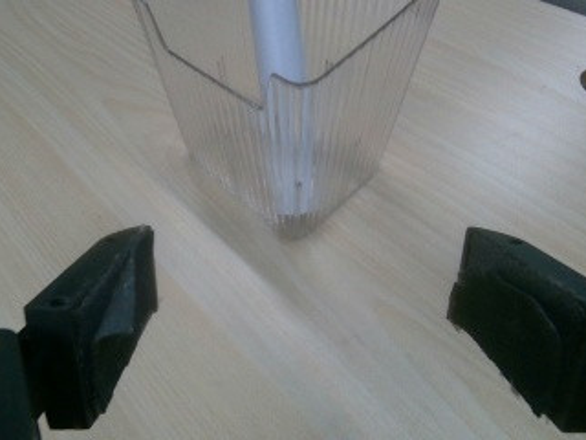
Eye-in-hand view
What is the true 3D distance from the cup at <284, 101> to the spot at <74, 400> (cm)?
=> 11.0 cm
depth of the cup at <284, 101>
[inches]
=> 5.5 in
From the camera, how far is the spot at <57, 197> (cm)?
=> 23.7 cm
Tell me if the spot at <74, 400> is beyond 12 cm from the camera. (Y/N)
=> N
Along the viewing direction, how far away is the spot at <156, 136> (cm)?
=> 26.7 cm
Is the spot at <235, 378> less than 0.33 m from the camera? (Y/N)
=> Y
